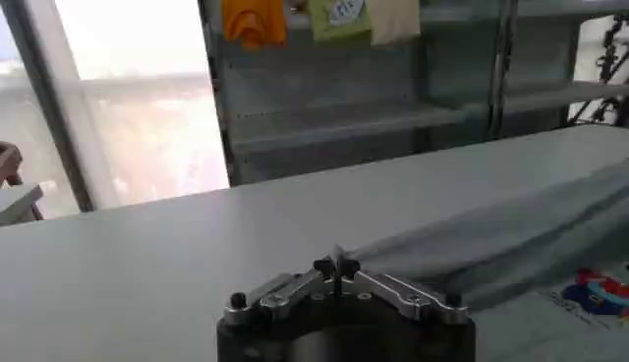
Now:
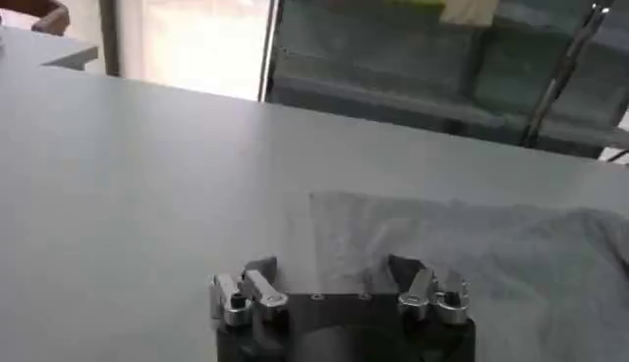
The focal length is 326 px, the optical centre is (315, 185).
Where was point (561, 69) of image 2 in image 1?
[501, 49]
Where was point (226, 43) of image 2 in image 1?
[182, 127]
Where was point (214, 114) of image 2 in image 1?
[167, 226]
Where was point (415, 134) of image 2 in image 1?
[382, 168]
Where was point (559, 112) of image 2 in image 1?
[515, 83]
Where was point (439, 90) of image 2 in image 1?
[397, 102]
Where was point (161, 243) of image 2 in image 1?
out of view
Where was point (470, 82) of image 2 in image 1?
[423, 85]
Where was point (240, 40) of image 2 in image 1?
[194, 120]
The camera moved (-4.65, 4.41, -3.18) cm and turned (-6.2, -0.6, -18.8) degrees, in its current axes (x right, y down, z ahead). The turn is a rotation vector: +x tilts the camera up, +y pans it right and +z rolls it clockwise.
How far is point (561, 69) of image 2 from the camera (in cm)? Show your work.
Match in image 1: (501, 49)
Lens distortion: small
Corrected for the turn = (501, 49) rotated by (6.2, 0.6, 18.8) degrees = (555, 78)
Disparity in y = 78 - 69 = 9 px, too small to triangulate
Depth ≈ 107.2 cm
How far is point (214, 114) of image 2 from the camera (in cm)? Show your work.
Match in image 1: (167, 226)
Lens distortion: small
Corrected for the turn = (167, 226) rotated by (6.2, 0.6, 18.8) degrees = (171, 142)
Disparity in x = 171 - 214 = -43 px
Pixels from centre = 171 - 315 = -144 px
Depth = (focal length · move right - pixels from centre · move ahead) / disparity = (326 · (-4.65) - (-144) · (-3.18)) / (-43) = (-1515.9 - 457.92) / (-43) = -1973.82 / (-43) = 45.9 cm
